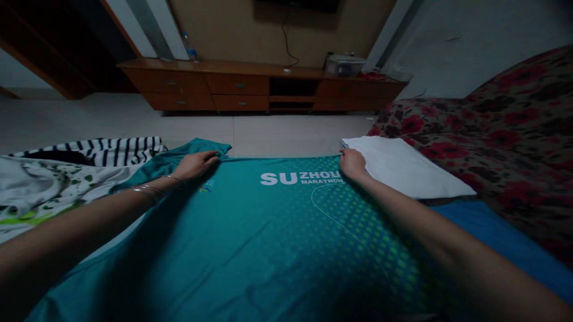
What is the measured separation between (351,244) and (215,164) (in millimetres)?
420

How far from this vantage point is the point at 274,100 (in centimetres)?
137.1

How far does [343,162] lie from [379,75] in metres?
1.898

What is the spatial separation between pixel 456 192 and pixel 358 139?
352 millimetres

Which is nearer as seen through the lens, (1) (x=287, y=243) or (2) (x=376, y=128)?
(1) (x=287, y=243)

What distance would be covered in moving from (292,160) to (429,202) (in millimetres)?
791

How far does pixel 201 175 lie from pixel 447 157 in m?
1.018

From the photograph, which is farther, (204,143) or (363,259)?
(204,143)

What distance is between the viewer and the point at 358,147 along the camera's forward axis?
52.6cm

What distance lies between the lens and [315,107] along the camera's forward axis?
151.8 centimetres

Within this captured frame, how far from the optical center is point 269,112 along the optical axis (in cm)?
154.6

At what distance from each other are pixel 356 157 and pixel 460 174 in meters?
0.593

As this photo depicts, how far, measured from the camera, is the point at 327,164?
1.530 feet

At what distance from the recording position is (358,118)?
1719 mm

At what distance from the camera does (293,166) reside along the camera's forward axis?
0.442 meters

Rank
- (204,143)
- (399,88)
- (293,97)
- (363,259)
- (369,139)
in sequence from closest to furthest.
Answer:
(363,259) < (204,143) < (369,139) < (293,97) < (399,88)

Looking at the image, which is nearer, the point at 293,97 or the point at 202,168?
the point at 202,168

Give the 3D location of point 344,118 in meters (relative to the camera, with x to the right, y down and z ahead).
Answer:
(0.684, -0.772, 1.716)

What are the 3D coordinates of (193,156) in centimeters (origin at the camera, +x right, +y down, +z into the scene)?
(-23.6, -3.0, 34.7)

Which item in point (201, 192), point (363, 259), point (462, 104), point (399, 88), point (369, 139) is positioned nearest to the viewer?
point (363, 259)

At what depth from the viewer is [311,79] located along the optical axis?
4.285 feet

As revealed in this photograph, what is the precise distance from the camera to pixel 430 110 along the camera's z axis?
0.773 m

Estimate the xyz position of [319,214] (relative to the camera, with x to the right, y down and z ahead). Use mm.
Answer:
(73, 155, 332)
